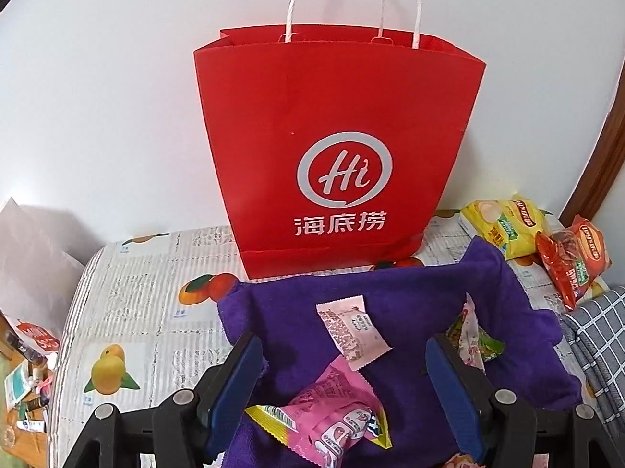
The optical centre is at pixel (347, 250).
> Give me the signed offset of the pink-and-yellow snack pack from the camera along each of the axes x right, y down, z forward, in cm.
-0.6, 11.4, 19.1
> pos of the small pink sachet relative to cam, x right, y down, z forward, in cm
0.9, 6.9, 28.8
